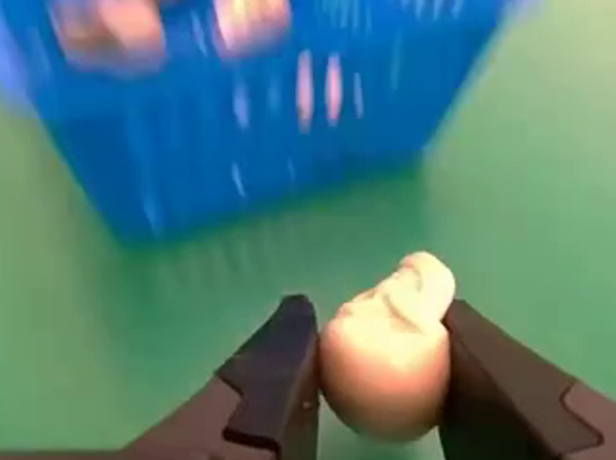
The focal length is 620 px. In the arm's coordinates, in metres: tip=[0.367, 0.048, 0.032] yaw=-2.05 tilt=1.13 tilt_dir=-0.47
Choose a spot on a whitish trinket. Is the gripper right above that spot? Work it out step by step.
Whitish trinket: pixel (392, 351)
Spot straight below the gripper: (375, 326)
Gap right in the image ≈ 0.001 m
Gap up in the image ≈ -0.014 m
Image right, in the arm's axes = (cos(yaw), sin(yaw)) = (cos(-2.05), sin(-2.05)) = (-0.461, -0.887)
Image up, in the arm's axes = (-sin(yaw), cos(yaw)) = (0.887, -0.461)
Move = gap right · image right + gap up · image up = 0.001 · (-0.461, -0.887) + (-0.014) · (0.887, -0.461) = (-0.013, 0.006) m
Target = tip + move = (0.367, 0.048) + (-0.013, 0.006) = (0.354, 0.054) m
Distance to move = √((-0.013)² + 0.006²) = 0.014 m
Lined up (within 0.02 m)? 0.014 < 0.02, so yes
